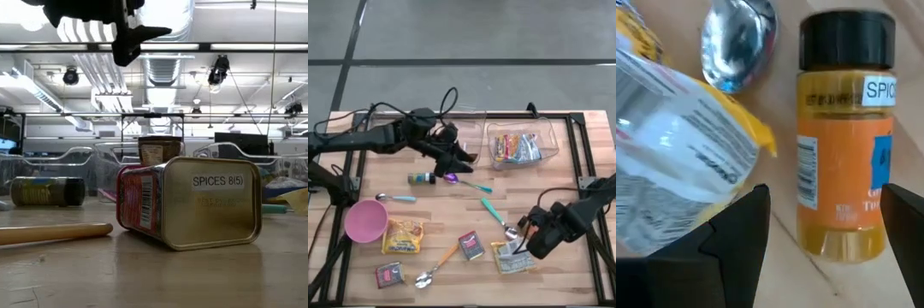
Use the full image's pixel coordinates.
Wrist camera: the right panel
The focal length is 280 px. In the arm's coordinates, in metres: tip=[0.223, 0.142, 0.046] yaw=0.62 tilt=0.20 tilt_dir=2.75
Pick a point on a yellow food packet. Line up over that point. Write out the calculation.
Yellow food packet: pixel (635, 154)
Going straight down, the gripper lands at: (833, 188)
Error right in the image ≈ -0.085 m
Error up in the image ≈ 0.015 m
Image right, in the arm's axes = (cos(yaw), sin(yaw)) = (cos(0.62), sin(0.62)) = (0.814, 0.581)
Image up, in the arm's axes = (-sin(yaw), cos(yaw)) = (-0.581, 0.814)
Move = error right · image right + error up · image up = -0.085 · (0.814, 0.581) + 0.015 · (-0.581, 0.814) = (-0.078, -0.037) m
New position = tip + move = (0.223, 0.142) + (-0.078, -0.037) = (0.145, 0.105) m
Length of the move = √((-0.078)² + (-0.037)²) = 0.086 m
Already lined up (within 0.02 m)? 0.086 ≥ 0.02, so no
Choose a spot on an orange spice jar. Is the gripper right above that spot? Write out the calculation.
Orange spice jar: pixel (845, 136)
Going straight down, the gripper lands at: (833, 188)
Error right in the image ≈ 0.005 m
Error up in the image ≈ 0.023 m
Image right, in the arm's axes = (cos(yaw), sin(yaw)) = (cos(0.62), sin(0.62)) = (0.814, 0.581)
Image up, in the arm's axes = (-sin(yaw), cos(yaw)) = (-0.581, 0.814)
Move = error right · image right + error up · image up = 0.005 · (0.814, 0.581) + 0.023 · (-0.581, 0.814) = (-0.009, 0.022) m
New position = tip + move = (0.223, 0.142) + (-0.009, 0.022) = (0.214, 0.164) m
Length of the move = √((-0.009)² + 0.022²) = 0.024 m
Lined up (within 0.02 m)? 0.024 ≥ 0.02, so no
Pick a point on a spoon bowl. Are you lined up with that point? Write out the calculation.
Spoon bowl: pixel (738, 38)
Going straight down, the gripper lands at: (833, 188)
Error right in the image ≈ -0.048 m
Error up in the image ≈ 0.067 m
Image right, in the arm's axes = (cos(yaw), sin(yaw)) = (cos(0.62), sin(0.62)) = (0.814, 0.581)
Image up, in the arm's axes = (-sin(yaw), cos(yaw)) = (-0.581, 0.814)
Move = error right · image right + error up · image up = -0.048 · (0.814, 0.581) + 0.067 · (-0.581, 0.814) = (-0.078, 0.027) m
New position = tip + move = (0.223, 0.142) + (-0.078, 0.027) = (0.145, 0.169) m
Length of the move = √((-0.078)² + 0.027²) = 0.083 m
Lined up (within 0.02 m)? 0.083 ≥ 0.02, so no
